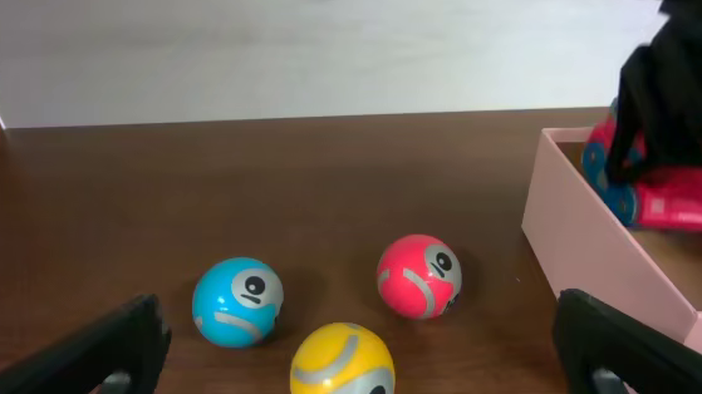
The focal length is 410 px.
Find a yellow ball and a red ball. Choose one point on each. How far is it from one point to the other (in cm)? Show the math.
Yellow ball: at (342, 364), depth ≈ 20.8 cm
Red ball: at (420, 279), depth ≈ 26.7 cm
Gap in the image plane ≈ 5.5 cm
Depth gap = 26.7 - 20.8 = 5.9 cm
Total distance = sqrt(gap in the image plane^2 + depth gap^2) = sqrt(5.5^2 + 5.9^2) = 8.1 cm
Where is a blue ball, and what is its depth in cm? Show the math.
Position in the image: (239, 295)
Edges: (219, 346), (253, 259)
Apparent span = sqrt((253 - 219)^2 + (346 - 259)^2) = 93 px
True span ≈ 5.7 cm
Distance from the camera = focal length * true span / apparent span = 410 * 5.7 / 93 = 25.1 cm
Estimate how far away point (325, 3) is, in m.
0.543
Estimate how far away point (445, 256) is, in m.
0.276
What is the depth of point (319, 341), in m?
0.221
